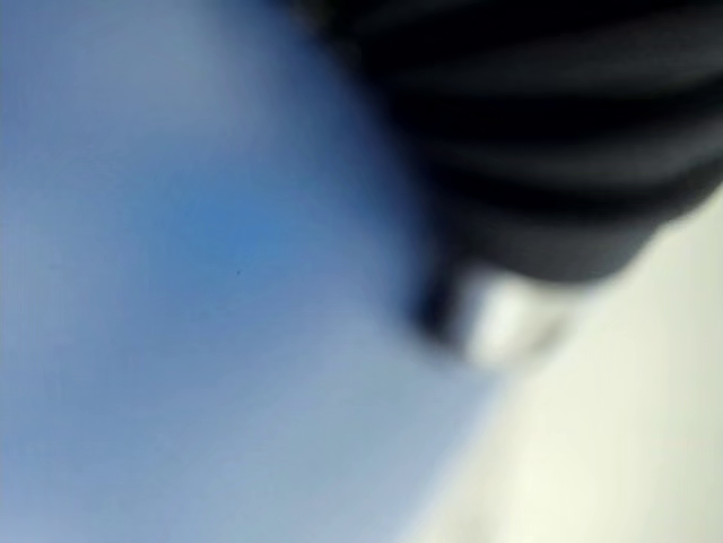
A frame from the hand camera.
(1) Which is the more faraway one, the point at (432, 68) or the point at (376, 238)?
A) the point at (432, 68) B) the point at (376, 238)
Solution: B
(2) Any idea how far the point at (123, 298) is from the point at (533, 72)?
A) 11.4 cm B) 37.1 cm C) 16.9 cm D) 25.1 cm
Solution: A
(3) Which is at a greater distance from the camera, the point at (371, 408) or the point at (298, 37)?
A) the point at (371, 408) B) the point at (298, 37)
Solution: A
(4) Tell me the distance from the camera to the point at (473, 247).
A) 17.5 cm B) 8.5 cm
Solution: B
